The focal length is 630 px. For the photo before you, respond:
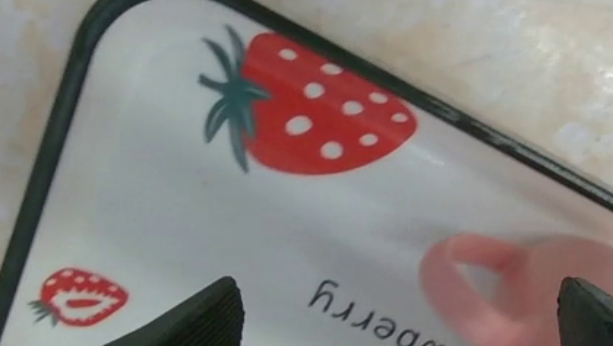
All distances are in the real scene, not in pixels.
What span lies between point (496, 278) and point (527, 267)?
0.017 metres

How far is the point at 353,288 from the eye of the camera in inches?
10.90

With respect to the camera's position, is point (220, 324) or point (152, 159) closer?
point (220, 324)

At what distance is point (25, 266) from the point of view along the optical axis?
297mm

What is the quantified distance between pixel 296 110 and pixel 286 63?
1.9cm

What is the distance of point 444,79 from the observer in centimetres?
24.6

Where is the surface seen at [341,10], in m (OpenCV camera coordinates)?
(0.014, -0.062, 0.246)

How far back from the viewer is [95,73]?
26.7 centimetres

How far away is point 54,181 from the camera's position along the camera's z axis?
28.5 cm

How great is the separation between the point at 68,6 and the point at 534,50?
0.183 meters

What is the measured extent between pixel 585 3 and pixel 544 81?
3.2cm

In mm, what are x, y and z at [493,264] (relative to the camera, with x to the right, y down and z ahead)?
(79, 39, 258)

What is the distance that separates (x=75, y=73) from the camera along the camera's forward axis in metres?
0.262

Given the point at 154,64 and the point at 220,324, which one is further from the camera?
the point at 154,64

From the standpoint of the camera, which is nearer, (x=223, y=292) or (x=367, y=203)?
(x=223, y=292)

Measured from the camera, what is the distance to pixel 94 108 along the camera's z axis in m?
0.272

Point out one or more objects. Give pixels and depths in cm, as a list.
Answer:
- strawberry-print tray (84, 53): 26.0 cm

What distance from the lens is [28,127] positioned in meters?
0.286
